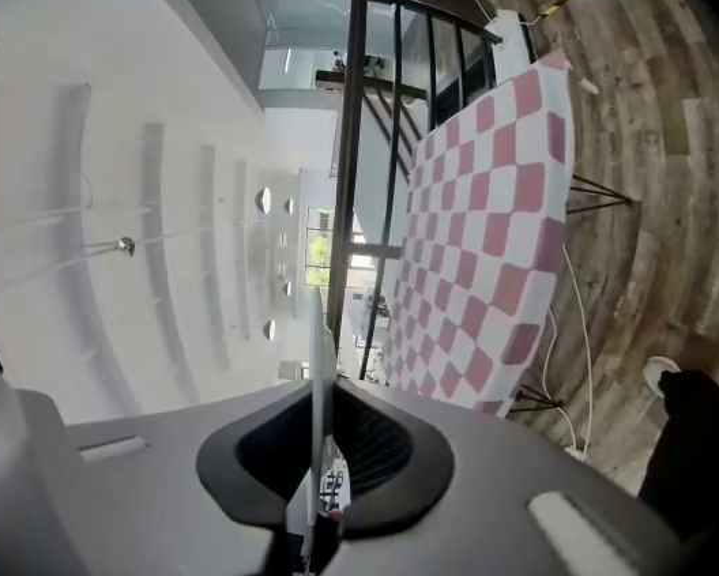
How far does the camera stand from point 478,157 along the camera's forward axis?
400mm

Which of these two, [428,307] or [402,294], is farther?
[402,294]

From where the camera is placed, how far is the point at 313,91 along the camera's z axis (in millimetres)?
2463

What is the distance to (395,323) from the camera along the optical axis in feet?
2.94

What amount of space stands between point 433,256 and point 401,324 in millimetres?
333

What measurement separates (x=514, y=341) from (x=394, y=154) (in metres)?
0.86

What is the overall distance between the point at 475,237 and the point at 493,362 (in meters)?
0.27

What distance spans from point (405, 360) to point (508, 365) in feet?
1.48

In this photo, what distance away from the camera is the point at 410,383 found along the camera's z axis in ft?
2.32

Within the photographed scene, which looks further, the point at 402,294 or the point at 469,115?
the point at 402,294

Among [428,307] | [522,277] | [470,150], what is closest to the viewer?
[522,277]

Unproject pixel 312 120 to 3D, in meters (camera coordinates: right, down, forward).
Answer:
(-0.741, -2.902, 2.856)

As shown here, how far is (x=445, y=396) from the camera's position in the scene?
1.648ft

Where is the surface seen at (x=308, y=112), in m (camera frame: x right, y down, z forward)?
(-0.757, -2.860, 2.615)

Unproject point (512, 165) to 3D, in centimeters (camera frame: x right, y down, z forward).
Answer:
(30.0, -22.5, 31.4)

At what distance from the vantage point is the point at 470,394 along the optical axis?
0.42 m

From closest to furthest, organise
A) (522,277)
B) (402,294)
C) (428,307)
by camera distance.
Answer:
(522,277), (428,307), (402,294)

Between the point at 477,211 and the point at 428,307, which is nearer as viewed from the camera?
the point at 477,211

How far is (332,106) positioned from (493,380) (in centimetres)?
386.8

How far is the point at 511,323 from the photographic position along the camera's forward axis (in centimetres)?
33.9

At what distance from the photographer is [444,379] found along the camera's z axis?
0.52m

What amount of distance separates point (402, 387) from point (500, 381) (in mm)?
464

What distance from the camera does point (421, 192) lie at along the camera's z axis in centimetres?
69.0
